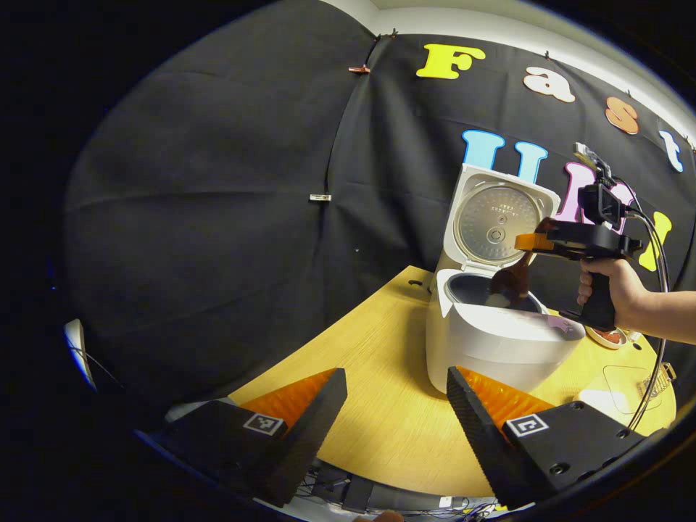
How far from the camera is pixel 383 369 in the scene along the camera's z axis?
0.36 metres

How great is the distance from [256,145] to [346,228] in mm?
544

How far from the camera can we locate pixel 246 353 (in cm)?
82.0

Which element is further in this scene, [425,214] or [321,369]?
[425,214]

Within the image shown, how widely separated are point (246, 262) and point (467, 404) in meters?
0.78

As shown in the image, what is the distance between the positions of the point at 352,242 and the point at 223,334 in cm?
68.2

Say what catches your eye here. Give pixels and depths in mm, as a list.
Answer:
- dark pot (480,290): 439 mm
- white rice cooker (502,341): 224 mm

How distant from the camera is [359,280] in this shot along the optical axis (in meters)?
1.07

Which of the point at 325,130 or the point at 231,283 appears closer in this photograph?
the point at 231,283

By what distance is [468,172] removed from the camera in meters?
0.38

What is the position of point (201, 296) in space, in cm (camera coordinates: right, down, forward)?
(-47.3, 12.1, 62.3)

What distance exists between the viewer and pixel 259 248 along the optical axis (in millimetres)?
771

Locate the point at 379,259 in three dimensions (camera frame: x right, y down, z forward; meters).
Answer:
(0.135, -0.009, 0.995)

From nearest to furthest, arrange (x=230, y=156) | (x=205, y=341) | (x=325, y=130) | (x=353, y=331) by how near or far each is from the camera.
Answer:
(x=353, y=331) → (x=230, y=156) → (x=205, y=341) → (x=325, y=130)

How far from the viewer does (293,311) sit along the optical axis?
3.319ft

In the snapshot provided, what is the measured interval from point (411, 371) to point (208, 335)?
2.225 ft

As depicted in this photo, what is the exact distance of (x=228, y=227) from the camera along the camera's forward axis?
25.45 inches

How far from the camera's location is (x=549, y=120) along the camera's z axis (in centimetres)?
46.1
